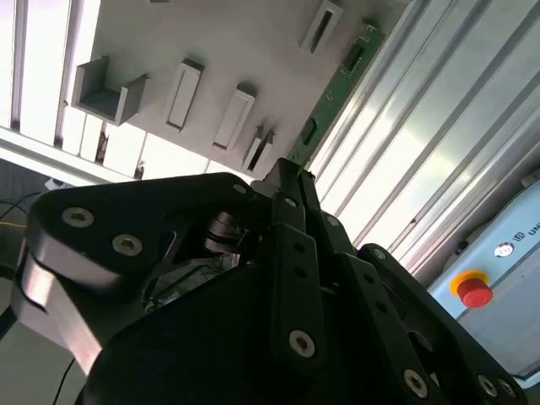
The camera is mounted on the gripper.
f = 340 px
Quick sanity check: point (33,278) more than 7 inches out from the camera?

No.

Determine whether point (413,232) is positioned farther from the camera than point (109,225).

Yes.

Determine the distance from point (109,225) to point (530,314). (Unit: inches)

18.0 inches.

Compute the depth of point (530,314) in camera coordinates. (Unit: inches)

14.5 inches.

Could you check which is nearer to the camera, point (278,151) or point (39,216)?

Point (39,216).

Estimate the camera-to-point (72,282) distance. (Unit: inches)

2.7 inches.

